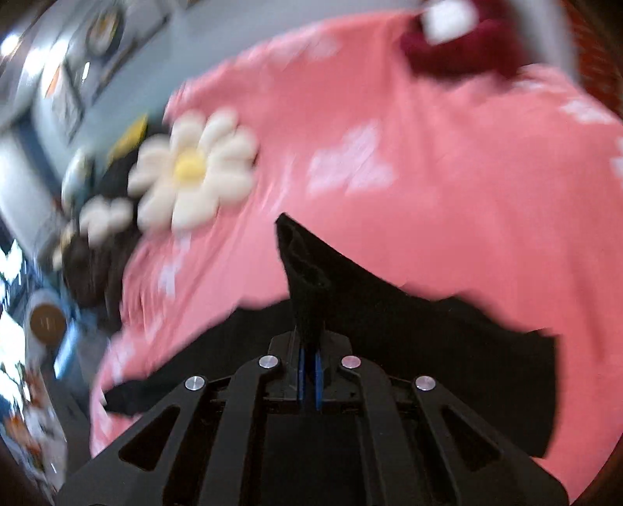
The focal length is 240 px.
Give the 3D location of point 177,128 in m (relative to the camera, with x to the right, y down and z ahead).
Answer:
(-0.529, -0.499, 0.754)

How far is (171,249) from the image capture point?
62.9 centimetres

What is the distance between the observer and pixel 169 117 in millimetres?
808

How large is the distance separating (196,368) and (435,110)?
743 millimetres

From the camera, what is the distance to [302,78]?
0.650m

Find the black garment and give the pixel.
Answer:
(308, 280)

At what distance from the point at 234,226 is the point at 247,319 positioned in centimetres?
35.8

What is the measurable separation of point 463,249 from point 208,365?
15.15 inches

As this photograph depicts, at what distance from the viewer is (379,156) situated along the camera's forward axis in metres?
0.541

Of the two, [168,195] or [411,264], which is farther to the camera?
[168,195]

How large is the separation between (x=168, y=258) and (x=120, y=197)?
35.6 cm

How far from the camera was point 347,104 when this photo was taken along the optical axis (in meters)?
0.623

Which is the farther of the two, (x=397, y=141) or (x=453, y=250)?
(x=397, y=141)

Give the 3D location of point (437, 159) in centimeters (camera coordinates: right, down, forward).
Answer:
(27.5, -20.7, 44.5)

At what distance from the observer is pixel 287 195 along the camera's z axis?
0.615m

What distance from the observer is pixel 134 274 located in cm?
58.9

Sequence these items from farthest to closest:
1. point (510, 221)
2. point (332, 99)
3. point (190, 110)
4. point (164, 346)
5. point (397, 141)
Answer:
point (190, 110), point (332, 99), point (397, 141), point (164, 346), point (510, 221)

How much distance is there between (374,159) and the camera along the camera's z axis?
1.785 feet
